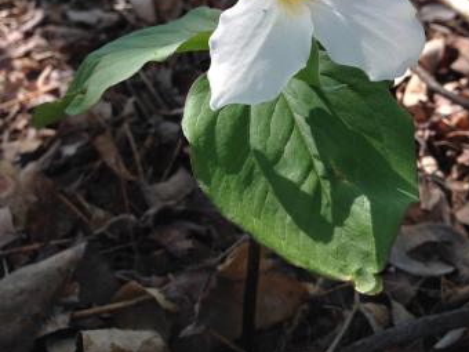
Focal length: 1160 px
If you stretched a string from the white petal seen at (257,47) straight to the trillium plant seen at (291,82), how long would it be? Report lengths in centimetres. Round it. 6 centimetres.
Distance, the point at (367,236) to the point at (290,119)? Report lengths in centimetres. Round it. 7 centimetres.
Give me the range from the camera to the trillium plant seen at (291,82). Report lengths in centimetres. Round it. 54 centimetres.
The point at (138,298) and the point at (395,32): which of them is farther from the lens? The point at (138,298).
